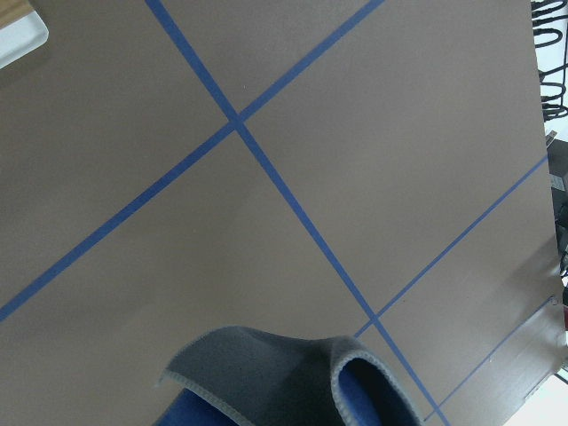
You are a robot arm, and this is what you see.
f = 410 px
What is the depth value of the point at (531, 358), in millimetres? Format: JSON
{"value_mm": 1039}
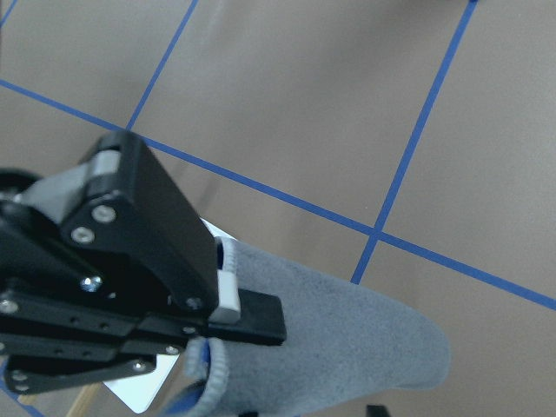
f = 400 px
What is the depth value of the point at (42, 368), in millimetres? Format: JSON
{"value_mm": 163}
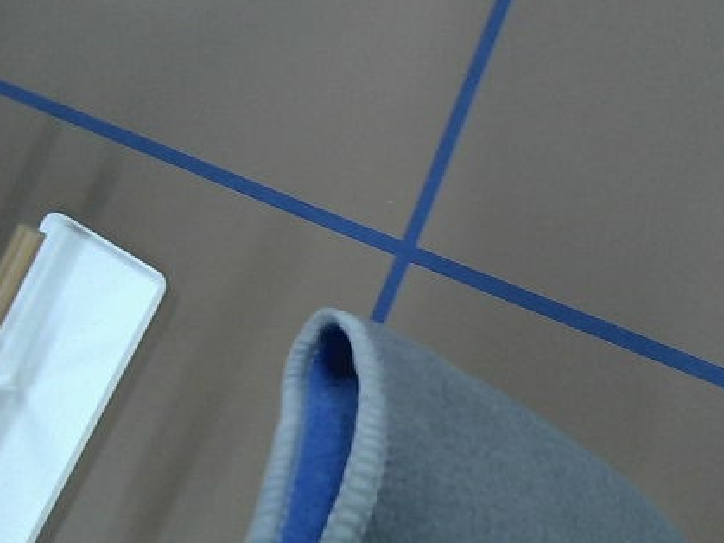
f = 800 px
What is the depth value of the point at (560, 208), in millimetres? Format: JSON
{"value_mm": 462}
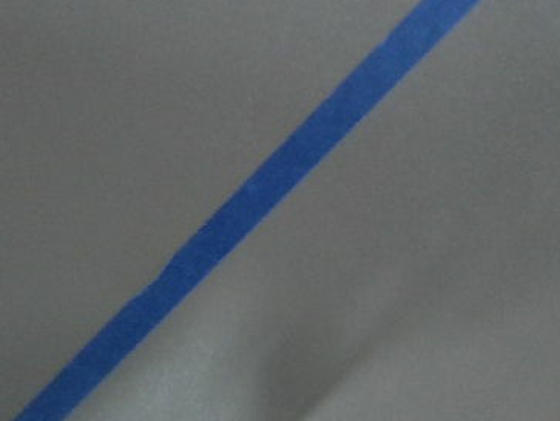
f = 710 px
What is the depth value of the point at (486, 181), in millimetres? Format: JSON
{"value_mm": 180}
